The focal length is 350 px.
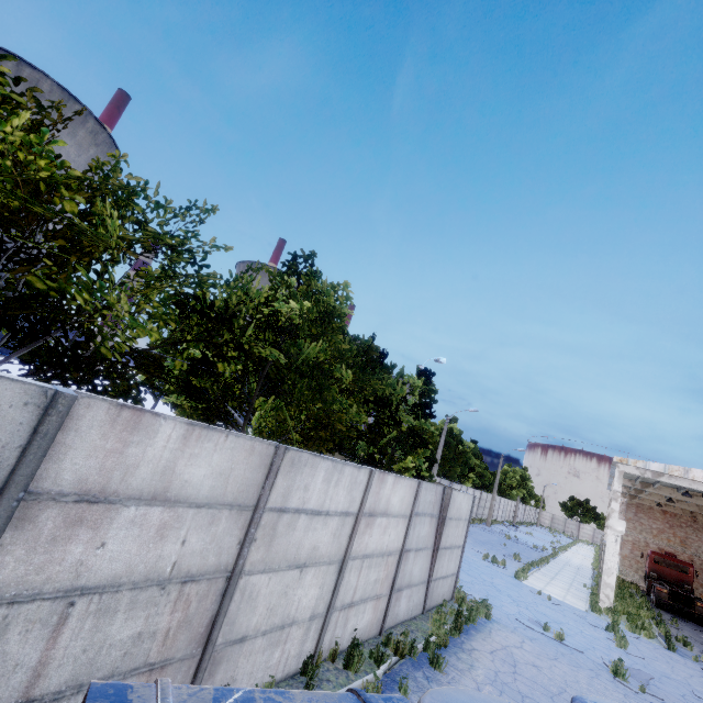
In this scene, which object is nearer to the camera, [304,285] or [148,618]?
[148,618]

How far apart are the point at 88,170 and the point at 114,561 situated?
5.09 m

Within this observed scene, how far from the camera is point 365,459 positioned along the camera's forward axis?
13672mm

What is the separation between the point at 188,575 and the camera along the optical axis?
14.4ft

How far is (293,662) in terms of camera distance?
6164mm

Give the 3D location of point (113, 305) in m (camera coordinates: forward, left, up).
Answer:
(4.30, 2.91, 0.56)

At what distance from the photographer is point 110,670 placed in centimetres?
378

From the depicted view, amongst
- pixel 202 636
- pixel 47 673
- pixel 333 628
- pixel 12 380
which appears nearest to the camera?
pixel 12 380

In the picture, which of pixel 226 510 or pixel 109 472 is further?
pixel 226 510

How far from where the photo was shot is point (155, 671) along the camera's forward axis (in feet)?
13.7

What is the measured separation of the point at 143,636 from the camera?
4023 millimetres

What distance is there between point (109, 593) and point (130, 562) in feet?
1.01

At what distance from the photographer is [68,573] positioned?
3.39 meters

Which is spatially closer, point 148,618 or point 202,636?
point 148,618

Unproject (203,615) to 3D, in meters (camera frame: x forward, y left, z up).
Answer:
(4.62, 1.94, -3.48)

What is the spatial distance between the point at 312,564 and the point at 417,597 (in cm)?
604

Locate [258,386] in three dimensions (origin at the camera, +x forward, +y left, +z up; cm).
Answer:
(786, 208, -77)

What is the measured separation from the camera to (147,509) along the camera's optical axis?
3.91 m

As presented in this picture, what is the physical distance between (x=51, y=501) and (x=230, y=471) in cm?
189

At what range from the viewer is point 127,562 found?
3809mm

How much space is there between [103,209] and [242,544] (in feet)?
16.7

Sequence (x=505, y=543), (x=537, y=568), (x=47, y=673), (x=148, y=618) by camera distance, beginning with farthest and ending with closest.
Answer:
(x=505, y=543), (x=537, y=568), (x=148, y=618), (x=47, y=673)

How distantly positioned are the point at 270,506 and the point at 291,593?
1841 millimetres
